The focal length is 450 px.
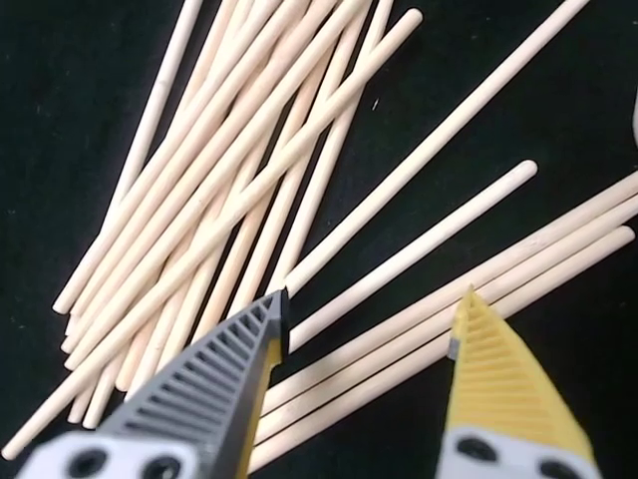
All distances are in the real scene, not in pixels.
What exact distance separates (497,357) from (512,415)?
0.062ft

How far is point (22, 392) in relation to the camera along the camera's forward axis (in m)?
0.16

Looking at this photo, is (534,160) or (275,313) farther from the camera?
(534,160)

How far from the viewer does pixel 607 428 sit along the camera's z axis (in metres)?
0.13

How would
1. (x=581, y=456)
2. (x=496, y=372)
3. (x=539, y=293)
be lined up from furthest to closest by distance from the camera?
(x=539, y=293), (x=496, y=372), (x=581, y=456)

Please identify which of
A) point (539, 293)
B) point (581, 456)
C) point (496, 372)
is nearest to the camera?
point (581, 456)

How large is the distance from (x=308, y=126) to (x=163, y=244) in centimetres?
6.3

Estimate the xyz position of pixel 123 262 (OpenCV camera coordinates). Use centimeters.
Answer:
(-6.3, 1.0, 15.4)

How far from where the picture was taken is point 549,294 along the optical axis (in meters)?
0.14

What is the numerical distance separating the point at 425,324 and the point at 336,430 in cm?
4.2

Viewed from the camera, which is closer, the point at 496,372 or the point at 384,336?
the point at 496,372

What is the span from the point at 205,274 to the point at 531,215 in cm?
10.8

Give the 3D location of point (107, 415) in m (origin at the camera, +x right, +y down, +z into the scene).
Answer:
(-0.067, 0.061, 0.153)

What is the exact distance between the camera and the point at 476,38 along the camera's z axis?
159mm

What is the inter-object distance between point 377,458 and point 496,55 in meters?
0.14

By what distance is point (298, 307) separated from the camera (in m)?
0.15

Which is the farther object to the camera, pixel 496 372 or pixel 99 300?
pixel 99 300

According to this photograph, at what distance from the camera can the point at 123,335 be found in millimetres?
150

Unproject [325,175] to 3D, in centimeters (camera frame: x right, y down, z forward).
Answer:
(0.6, -2.0, 15.2)

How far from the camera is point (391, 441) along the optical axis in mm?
137

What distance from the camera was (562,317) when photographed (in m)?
0.14

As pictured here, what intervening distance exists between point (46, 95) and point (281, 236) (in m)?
0.11

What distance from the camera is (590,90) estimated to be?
15.1 centimetres
